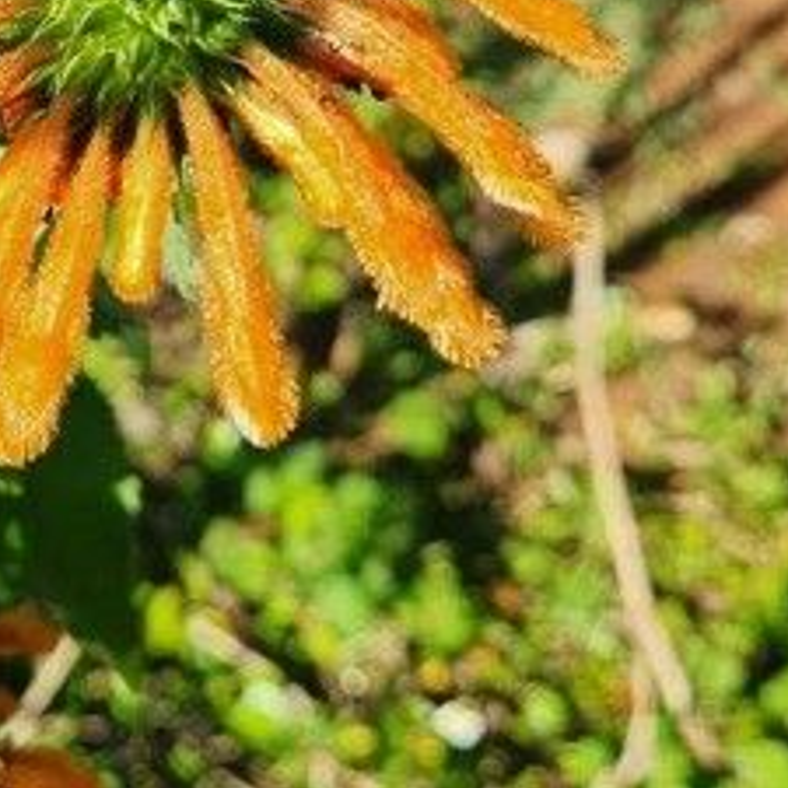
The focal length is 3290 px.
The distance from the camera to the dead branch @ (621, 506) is 67 cm.
